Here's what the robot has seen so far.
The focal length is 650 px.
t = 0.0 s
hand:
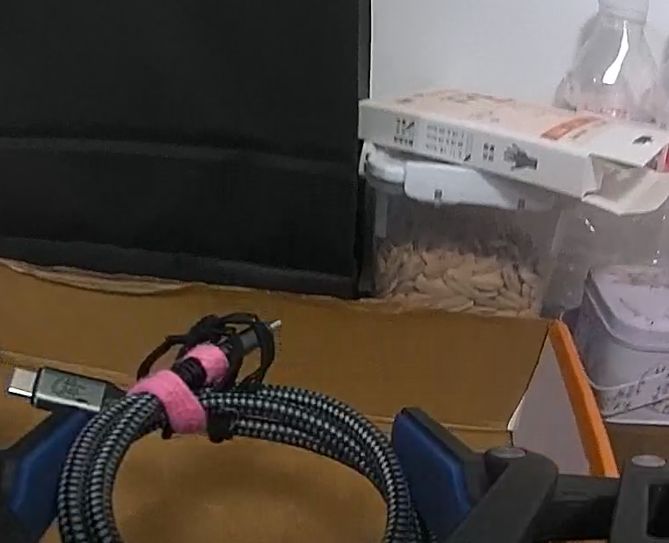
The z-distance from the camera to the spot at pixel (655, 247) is 0.381 metres.
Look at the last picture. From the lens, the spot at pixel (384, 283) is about 0.360 metres away.
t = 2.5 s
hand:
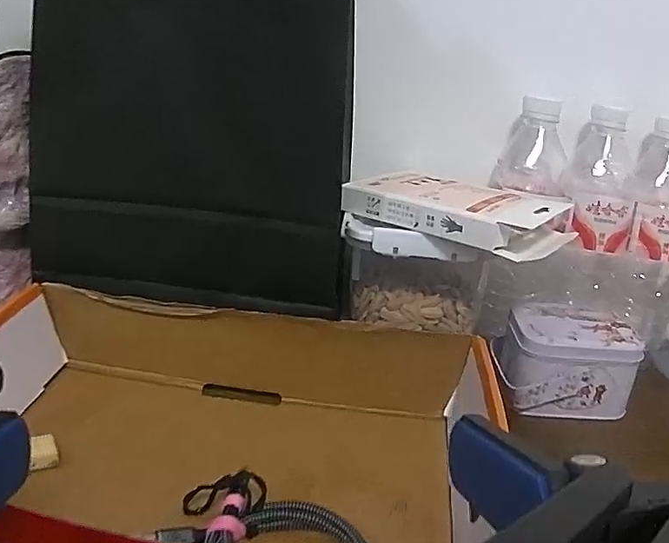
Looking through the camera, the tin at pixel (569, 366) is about 0.460 metres away.
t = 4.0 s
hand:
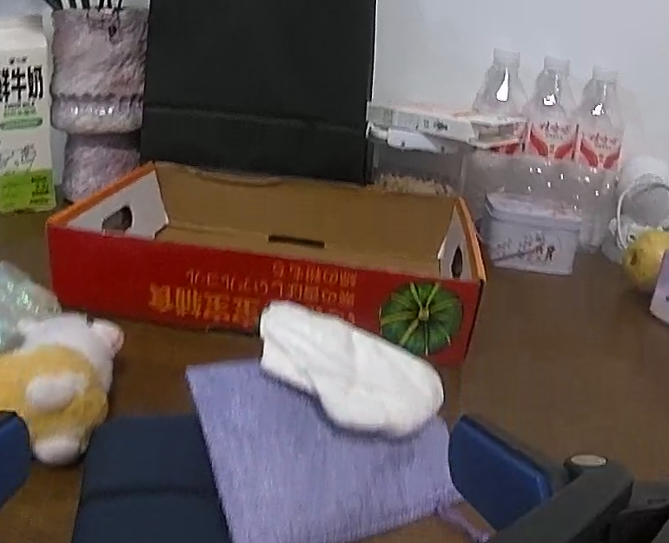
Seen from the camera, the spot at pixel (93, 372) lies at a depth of 0.320 metres.
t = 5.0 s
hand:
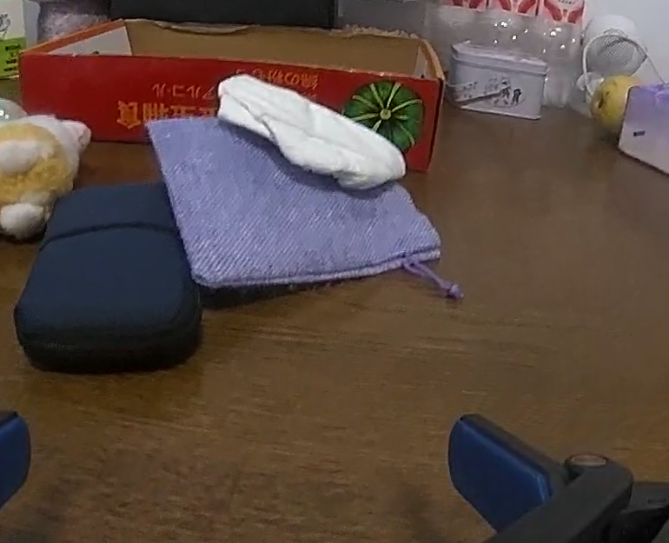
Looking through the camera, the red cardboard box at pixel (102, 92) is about 0.456 metres away.
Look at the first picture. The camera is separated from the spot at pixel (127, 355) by 0.334 metres.
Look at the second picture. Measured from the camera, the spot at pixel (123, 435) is 0.410 metres away.
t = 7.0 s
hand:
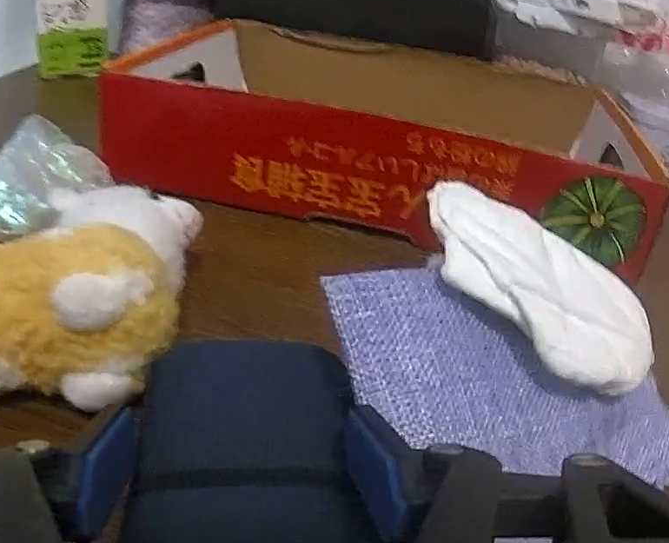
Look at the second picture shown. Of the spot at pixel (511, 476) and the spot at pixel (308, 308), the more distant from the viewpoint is the spot at pixel (308, 308).
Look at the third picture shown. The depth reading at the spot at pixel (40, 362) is 0.304 metres.
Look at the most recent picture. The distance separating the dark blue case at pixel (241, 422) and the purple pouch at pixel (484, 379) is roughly 0.073 metres.
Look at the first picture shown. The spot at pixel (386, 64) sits 0.406 metres from the camera.
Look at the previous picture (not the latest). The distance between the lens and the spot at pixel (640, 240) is 0.406 metres.
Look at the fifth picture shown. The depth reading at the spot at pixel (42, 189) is 0.266 metres.
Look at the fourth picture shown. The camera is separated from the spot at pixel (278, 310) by 0.289 metres.
